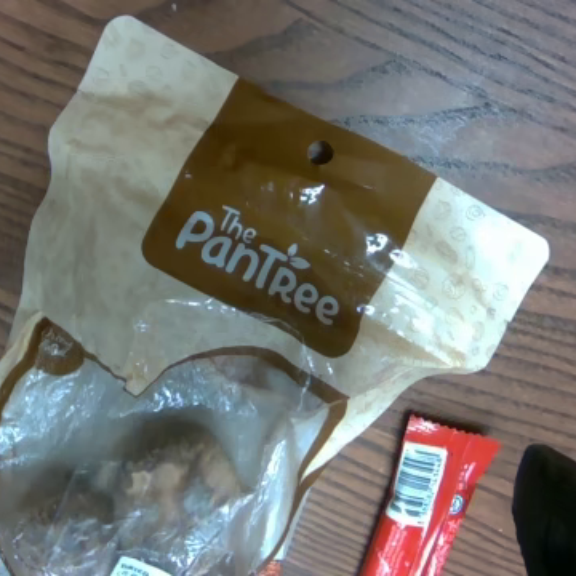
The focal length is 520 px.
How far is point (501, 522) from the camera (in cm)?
20.6
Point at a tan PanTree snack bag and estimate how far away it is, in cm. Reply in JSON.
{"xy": [269, 274], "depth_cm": 15.4}
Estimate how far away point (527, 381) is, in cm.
18.8
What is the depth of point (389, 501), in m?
0.20
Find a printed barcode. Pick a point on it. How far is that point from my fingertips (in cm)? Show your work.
Where the fingertips would meet: pixel (231, 473), depth: about 9.5 cm
Printed barcode: pixel (421, 464), depth: about 18.9 cm
Ahead = object depth - fingertip depth = 18.9 - 9.5 = 9.4 cm
Right of the fingertips: about 6.9 cm
Down from the fingertips: about 3.0 cm
Total distance = sqrt(ahead^2 + right^2 + down^2) = sqrt(9.4^2 + 6.9^2 + 3.0^2) = 12.0 cm
